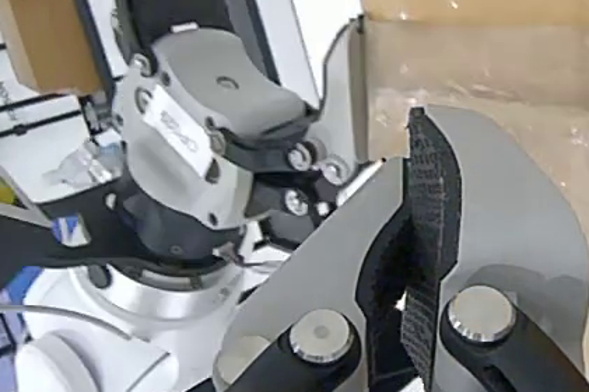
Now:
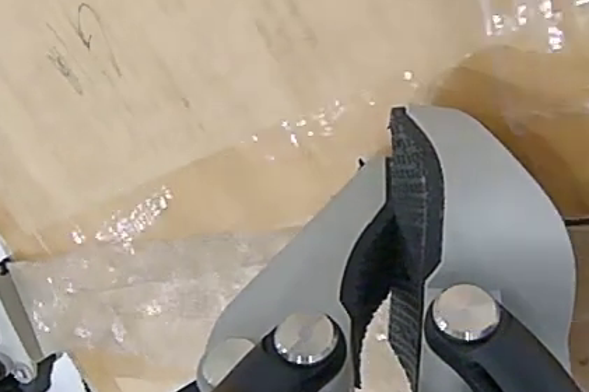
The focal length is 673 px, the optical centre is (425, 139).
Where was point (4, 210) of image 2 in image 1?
out of view
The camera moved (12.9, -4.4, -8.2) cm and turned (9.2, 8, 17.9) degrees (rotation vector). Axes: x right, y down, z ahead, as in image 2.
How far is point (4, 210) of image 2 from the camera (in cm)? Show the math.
In image 1: out of view, so can't triangulate
Estimated depth ≈ 27.4 cm
